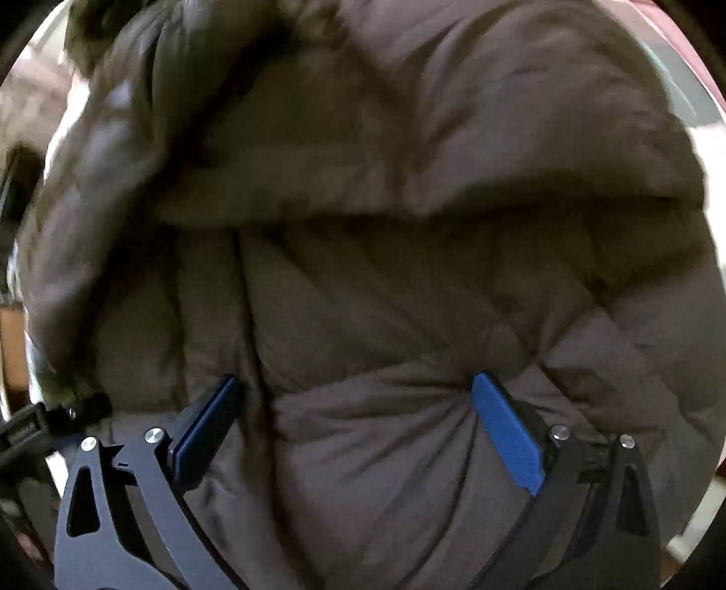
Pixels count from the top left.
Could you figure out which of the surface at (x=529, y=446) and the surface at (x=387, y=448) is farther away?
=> the surface at (x=387, y=448)
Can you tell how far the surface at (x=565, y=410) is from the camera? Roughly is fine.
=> 105 mm
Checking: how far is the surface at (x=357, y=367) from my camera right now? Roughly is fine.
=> 130 mm
